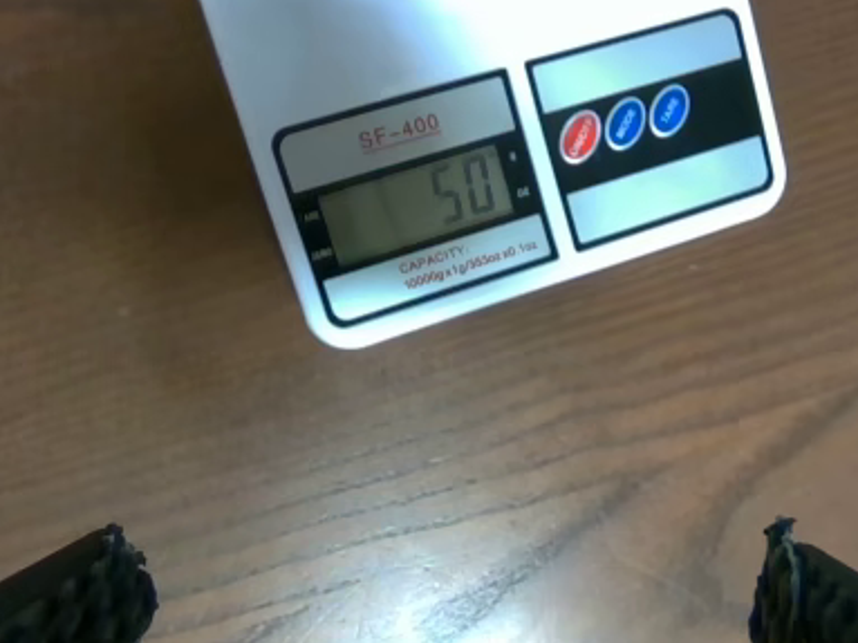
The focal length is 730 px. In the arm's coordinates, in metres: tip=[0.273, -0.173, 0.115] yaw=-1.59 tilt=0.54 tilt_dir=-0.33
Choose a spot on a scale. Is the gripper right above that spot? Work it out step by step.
Scale: pixel (493, 75)
Spot straight below the gripper: (381, 462)
Error right in the picture ≈ 0.027 m
Error up in the picture ≈ 0.110 m
Picture right, in the arm's axes = (cos(yaw), sin(yaw)) = (cos(-1.59), sin(-1.59)) = (-0.019, -1.000)
Picture up, in the arm's axes = (-sin(yaw), cos(yaw)) = (1.000, -0.019)
Move = error right × picture right + error up × picture up = 0.027 × (-0.019, -1.000) + 0.110 × (1.000, -0.019) = (0.109, -0.029) m
New position = tip + move = (0.273, -0.173) + (0.109, -0.029) = (0.382, -0.202) m
Distance to move = √(0.109² + (-0.029)²) = 0.113 m
Lined up (within 0.02 m)? 0.113 ≥ 0.02, so no
